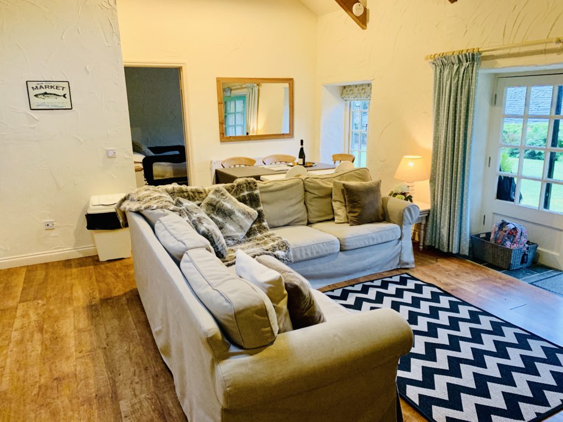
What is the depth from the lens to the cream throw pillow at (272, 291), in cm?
169.0
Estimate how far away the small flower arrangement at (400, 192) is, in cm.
421.5
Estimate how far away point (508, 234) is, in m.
3.85
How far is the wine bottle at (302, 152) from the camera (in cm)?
521.1
